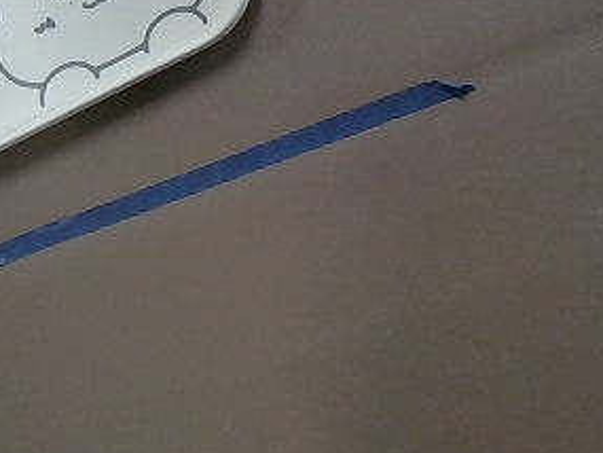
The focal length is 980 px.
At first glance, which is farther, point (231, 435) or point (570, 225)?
point (231, 435)

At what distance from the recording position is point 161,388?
42.3 centimetres

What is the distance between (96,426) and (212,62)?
164 mm

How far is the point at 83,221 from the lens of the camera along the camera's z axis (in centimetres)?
43.2

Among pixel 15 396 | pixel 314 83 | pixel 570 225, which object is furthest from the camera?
pixel 15 396

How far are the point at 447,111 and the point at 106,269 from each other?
0.533 feet

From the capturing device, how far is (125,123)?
16.68 inches

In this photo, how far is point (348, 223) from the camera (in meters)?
0.396

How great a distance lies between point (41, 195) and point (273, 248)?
4.37 inches

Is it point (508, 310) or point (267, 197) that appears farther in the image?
point (267, 197)

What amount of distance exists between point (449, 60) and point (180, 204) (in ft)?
0.422

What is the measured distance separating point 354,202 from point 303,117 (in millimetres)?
41

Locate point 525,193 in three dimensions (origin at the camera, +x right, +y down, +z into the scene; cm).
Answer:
(8.6, -1.3, 37.4)

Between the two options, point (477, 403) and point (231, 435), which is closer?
point (477, 403)

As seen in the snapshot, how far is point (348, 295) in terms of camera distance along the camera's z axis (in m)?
0.397

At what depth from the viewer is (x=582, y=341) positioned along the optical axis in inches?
14.56

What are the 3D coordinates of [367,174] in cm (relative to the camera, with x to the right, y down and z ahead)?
(2.6, -2.1, 39.2)

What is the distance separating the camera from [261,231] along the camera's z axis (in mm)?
407

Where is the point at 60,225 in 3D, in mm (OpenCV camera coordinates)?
(-106, -1, 436)

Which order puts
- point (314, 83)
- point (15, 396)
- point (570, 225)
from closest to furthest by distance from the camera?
1. point (570, 225)
2. point (314, 83)
3. point (15, 396)

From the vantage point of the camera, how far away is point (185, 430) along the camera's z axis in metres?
0.421

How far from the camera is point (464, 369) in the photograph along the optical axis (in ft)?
1.260

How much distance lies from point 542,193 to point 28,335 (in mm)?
232
